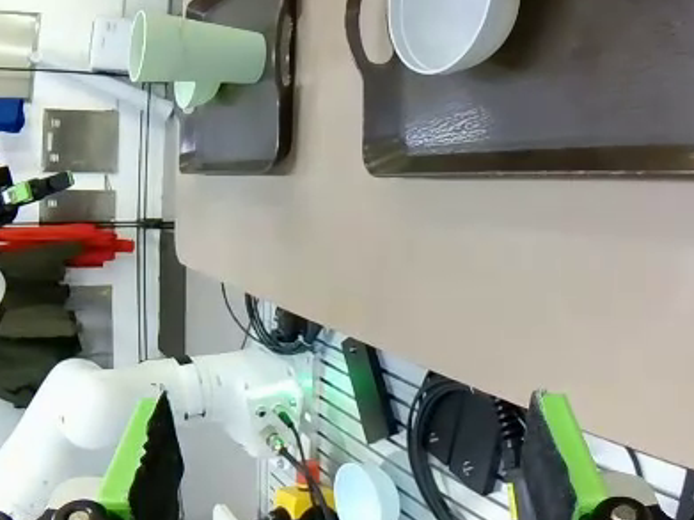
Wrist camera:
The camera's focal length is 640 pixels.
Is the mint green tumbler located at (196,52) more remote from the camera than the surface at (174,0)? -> Nope.
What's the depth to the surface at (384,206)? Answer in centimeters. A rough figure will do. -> 57
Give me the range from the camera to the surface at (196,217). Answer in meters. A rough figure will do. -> 1.04
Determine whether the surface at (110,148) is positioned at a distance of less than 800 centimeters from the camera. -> Yep.
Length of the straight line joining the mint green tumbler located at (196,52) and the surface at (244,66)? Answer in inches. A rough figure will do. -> 3
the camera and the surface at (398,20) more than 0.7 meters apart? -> Nope.
